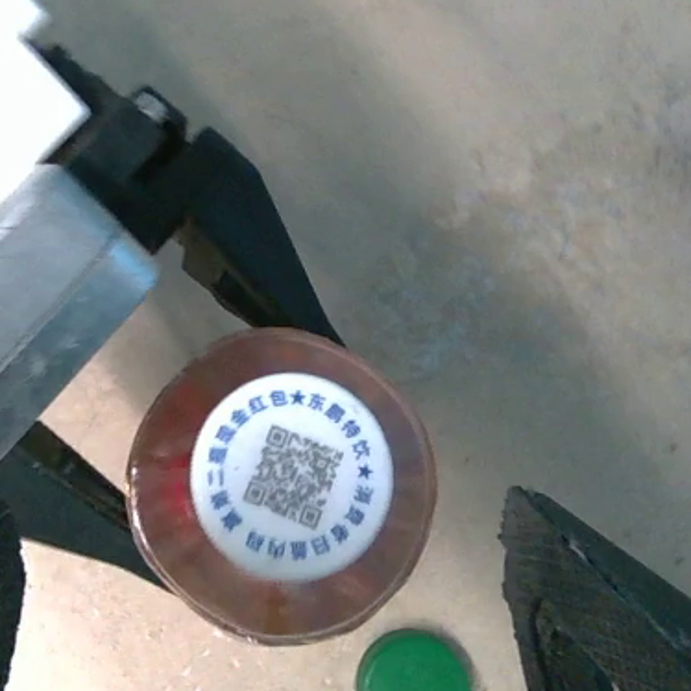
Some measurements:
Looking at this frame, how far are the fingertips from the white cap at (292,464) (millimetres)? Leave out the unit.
18
